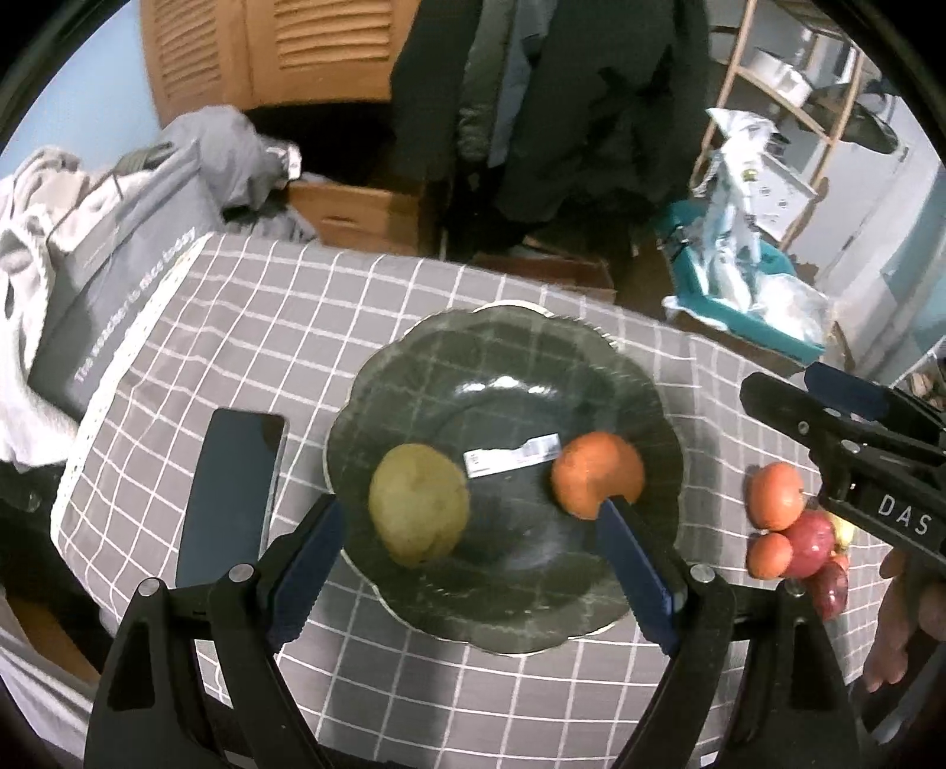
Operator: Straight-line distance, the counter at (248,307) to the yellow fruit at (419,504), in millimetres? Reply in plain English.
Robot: As the crow flies, the counter at (248,307) to the yellow fruit at (419,504) is 264 millimetres.
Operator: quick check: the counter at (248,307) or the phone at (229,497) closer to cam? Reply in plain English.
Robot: Comparing the counter at (248,307) with the phone at (229,497), the nearer to the camera is the phone.
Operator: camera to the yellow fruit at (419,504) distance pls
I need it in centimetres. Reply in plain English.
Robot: The camera sees the yellow fruit at (419,504) at a depth of 19.5 centimetres.
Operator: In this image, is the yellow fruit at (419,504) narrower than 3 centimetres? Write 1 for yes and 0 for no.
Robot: 0
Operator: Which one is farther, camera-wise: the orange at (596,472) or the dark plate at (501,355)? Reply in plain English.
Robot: Seen from the camera, of the orange at (596,472) and the dark plate at (501,355) the further one is the dark plate.
